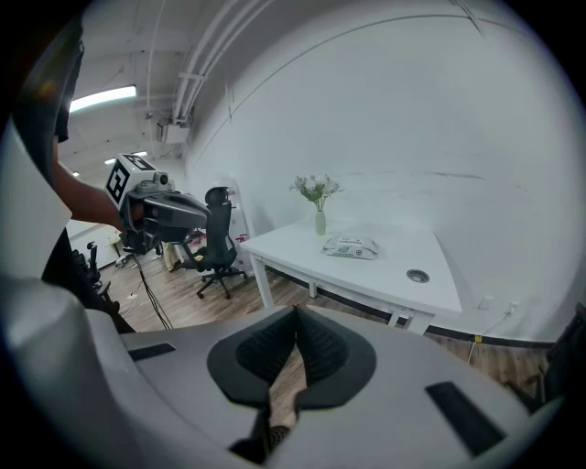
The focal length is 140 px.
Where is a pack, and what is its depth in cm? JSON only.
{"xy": [352, 246], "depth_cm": 50.4}
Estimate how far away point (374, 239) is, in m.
0.64
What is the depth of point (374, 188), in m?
0.81
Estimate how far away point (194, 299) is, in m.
1.52
